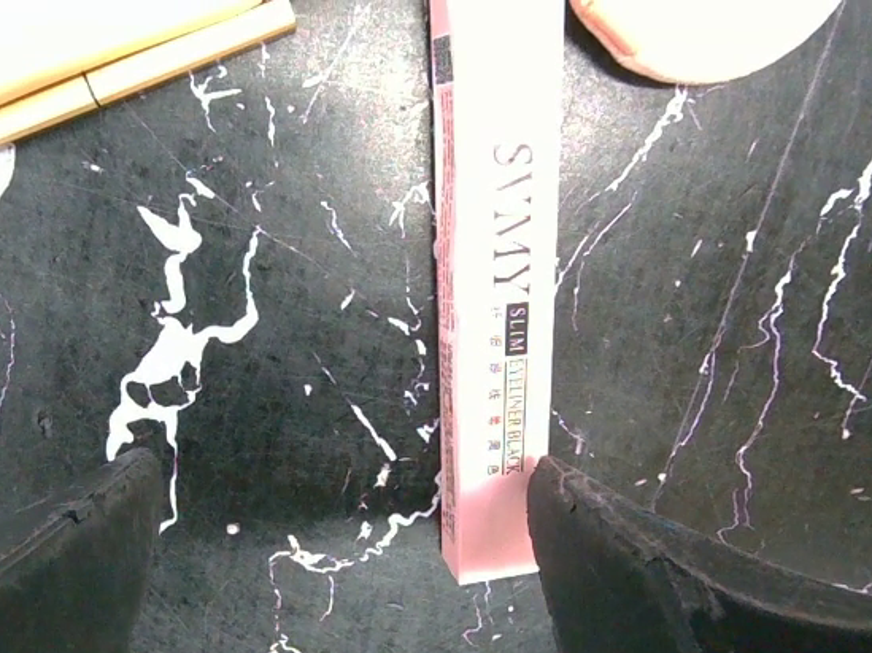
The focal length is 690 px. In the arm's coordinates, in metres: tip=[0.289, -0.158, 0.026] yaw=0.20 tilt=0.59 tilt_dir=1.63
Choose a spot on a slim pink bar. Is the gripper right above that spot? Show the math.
Slim pink bar: pixel (493, 38)
Spot straight below the gripper: (338, 451)
Offset right in the picture ≈ 0.026 m
Offset up in the picture ≈ 0.084 m
Picture right, in the arm's axes = (cos(yaw), sin(yaw)) = (cos(0.20), sin(0.20)) = (0.980, 0.199)
Picture up, in the arm's axes = (-sin(yaw), cos(yaw)) = (-0.199, 0.980)
Move = offset right × picture right + offset up × picture up = 0.026 × (0.980, 0.199) + 0.084 × (-0.199, 0.980) = (0.009, 0.087) m
Target = tip + move = (0.289, -0.158) + (0.009, 0.087) = (0.298, -0.071) m
Distance to move = √(0.009² + 0.087²) = 0.087 m
Lined up (within 0.02 m)? 0.087 ≥ 0.02, so no
